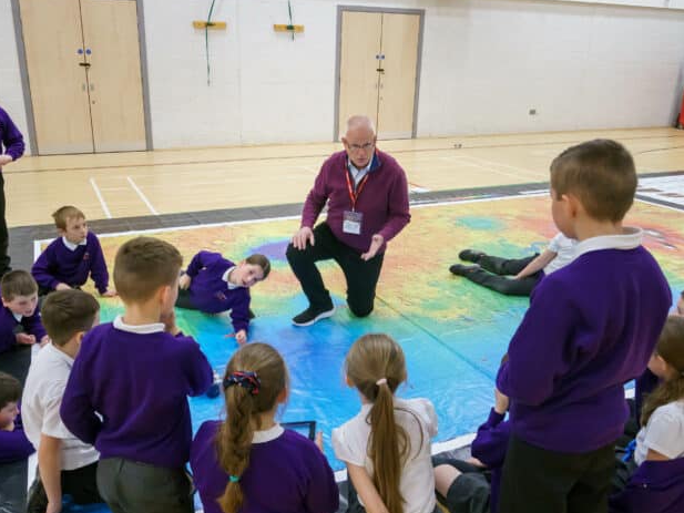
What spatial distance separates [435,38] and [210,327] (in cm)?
1016

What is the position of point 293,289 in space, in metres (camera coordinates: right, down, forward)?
(-0.35, 0.24, 4.23)

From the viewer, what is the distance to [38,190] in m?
7.06

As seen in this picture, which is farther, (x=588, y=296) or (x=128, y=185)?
(x=128, y=185)

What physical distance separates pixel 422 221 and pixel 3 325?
394 centimetres

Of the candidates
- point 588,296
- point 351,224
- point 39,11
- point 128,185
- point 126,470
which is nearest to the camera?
point 588,296

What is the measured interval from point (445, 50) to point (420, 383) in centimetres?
1061

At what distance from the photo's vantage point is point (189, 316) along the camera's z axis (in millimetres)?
3736

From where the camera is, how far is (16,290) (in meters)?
2.98

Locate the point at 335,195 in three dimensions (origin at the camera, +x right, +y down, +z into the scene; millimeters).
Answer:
(-46, -400, 3929)

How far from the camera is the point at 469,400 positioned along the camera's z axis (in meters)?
2.92

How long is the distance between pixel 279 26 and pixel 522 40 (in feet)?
18.4

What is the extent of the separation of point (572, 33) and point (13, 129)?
41.9 ft

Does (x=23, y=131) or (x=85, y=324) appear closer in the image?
(x=85, y=324)

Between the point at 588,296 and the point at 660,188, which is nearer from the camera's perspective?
the point at 588,296

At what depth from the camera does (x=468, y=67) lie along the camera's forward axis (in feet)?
41.7

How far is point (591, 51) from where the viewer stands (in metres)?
14.1

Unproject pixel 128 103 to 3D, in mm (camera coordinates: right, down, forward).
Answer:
(-3600, -2573, 9895)

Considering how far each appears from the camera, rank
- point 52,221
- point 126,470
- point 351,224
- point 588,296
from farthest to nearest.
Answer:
point 52,221 > point 351,224 > point 126,470 > point 588,296

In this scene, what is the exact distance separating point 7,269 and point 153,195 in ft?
8.80

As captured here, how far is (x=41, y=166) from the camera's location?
8569 mm

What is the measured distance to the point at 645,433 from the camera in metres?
1.97

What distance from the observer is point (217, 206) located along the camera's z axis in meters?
6.36
